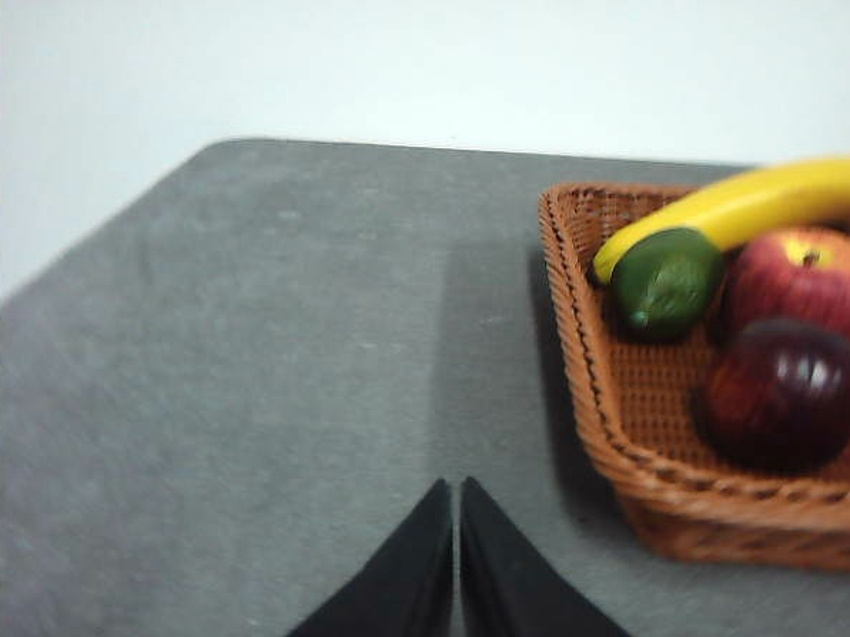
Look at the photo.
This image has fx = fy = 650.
Would `dist(the plum at pixel (785, 392)) > dist(the long yellow banana at pixel (767, 200))` evaluate to true, with dist measured from the camera?
A) yes
B) no
-> B
Should the camera swing right or left to carry the red-and-yellow apple at pixel (799, 278) away from the centre of the view?
A) right
B) left
-> B
If the photo were cut vertically halfway between the red-and-yellow apple at pixel (799, 278) and the dimpled green fruit at pixel (668, 280), would the dimpled green fruit at pixel (668, 280) be on the right or left piece?
A) right
B) left
-> B
Cropping away the lower part of the picture bit by bit, which of the plum at pixel (785, 392) or the red-and-yellow apple at pixel (799, 278) is the last to remain?
A) the plum
B) the red-and-yellow apple
-> B
